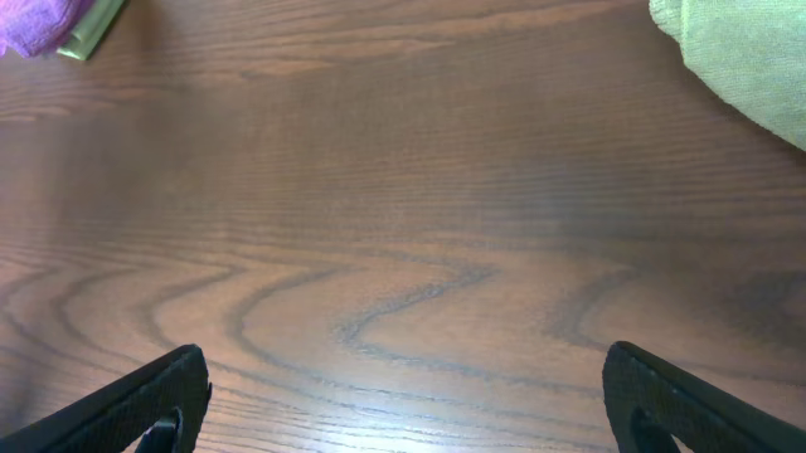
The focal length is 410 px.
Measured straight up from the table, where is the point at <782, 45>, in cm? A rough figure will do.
Measured up from the table, the point at <782, 45> is at 2 cm.
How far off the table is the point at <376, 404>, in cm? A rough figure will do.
The point at <376, 404> is 0 cm above the table.
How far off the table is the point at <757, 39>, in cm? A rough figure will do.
Measured up from the table, the point at <757, 39> is at 2 cm.
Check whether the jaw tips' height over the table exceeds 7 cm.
yes
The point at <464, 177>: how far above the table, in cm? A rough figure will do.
The point at <464, 177> is 0 cm above the table.
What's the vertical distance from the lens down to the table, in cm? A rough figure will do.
The lens's height over the table is 26 cm.
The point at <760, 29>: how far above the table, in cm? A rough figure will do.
The point at <760, 29> is 2 cm above the table.
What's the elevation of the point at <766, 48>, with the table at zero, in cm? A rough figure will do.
Relative to the table, the height of the point at <766, 48> is 2 cm.
